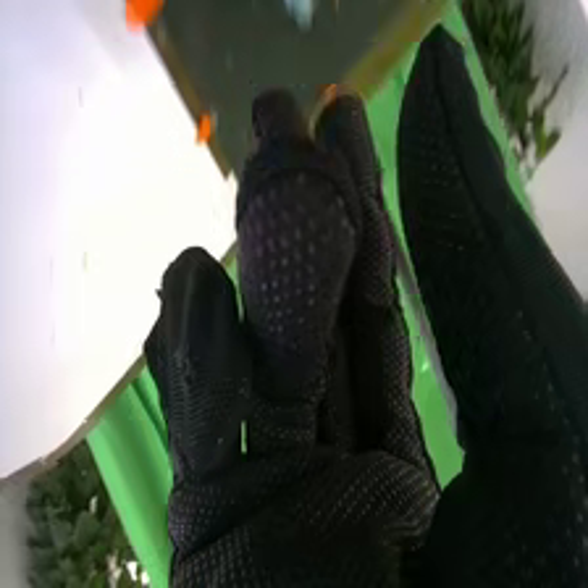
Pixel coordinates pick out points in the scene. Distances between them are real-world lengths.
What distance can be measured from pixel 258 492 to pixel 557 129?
364.0 centimetres

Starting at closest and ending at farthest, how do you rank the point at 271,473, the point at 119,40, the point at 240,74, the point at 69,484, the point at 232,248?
1. the point at 271,473
2. the point at 119,40
3. the point at 240,74
4. the point at 232,248
5. the point at 69,484

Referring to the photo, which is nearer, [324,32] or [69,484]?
[324,32]

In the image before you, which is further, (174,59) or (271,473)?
(174,59)

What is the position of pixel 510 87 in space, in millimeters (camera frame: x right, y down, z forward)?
(1850, -993, 2542)

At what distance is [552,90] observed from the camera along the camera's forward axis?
260.5 centimetres

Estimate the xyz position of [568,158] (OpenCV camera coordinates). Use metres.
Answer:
(2.581, -0.712, 2.796)

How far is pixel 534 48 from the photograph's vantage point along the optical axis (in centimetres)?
256.5

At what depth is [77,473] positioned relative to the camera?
7.932 ft

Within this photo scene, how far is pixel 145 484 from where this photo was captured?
4.254 feet

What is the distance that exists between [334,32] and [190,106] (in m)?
0.136

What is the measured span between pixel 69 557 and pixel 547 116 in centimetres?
457.6

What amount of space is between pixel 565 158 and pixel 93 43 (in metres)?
3.817

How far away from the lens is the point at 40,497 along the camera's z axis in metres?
2.359

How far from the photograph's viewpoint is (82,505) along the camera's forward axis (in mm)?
2400

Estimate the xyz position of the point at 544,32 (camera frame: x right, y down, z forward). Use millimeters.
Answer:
(2163, -1272, 2568)

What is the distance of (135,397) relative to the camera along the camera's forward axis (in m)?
1.329

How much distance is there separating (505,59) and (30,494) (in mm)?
4449

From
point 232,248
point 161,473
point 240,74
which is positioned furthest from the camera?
point 161,473

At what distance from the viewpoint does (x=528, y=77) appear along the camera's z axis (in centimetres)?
257.3

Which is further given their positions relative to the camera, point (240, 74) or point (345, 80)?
point (345, 80)

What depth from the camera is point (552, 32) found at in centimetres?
257.3

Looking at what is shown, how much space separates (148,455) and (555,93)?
11.595 ft
